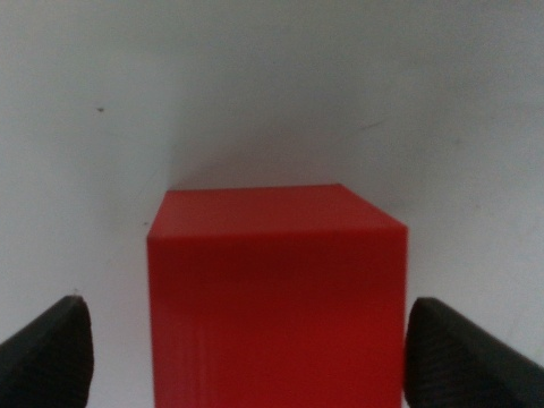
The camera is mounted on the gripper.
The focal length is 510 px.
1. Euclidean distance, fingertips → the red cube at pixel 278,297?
2.3 cm
